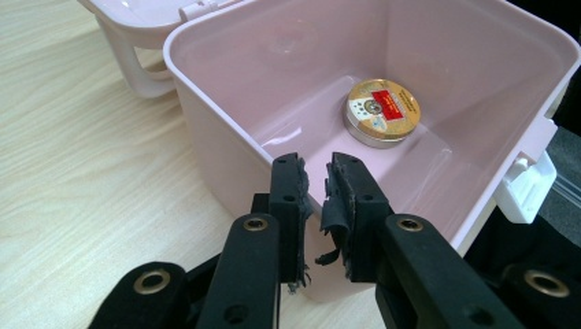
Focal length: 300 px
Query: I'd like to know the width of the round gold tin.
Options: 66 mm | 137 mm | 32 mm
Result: 66 mm
